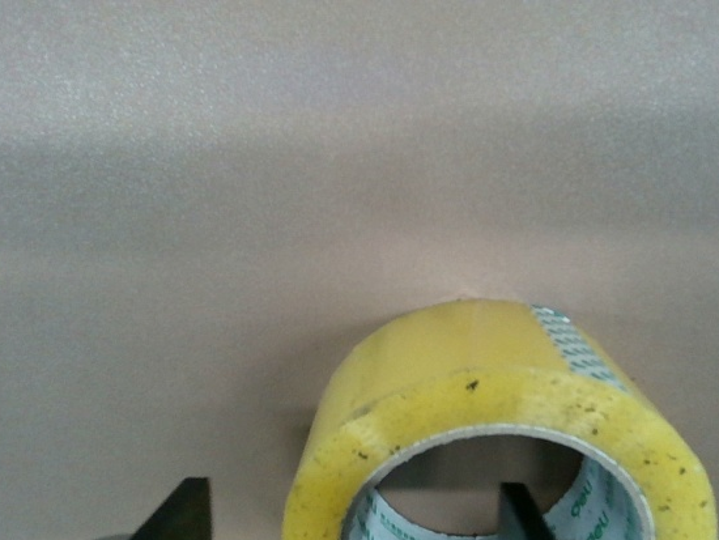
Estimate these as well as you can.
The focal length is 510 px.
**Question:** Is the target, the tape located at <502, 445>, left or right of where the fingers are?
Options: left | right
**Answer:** right

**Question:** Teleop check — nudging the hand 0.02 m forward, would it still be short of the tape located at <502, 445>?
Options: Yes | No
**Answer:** No

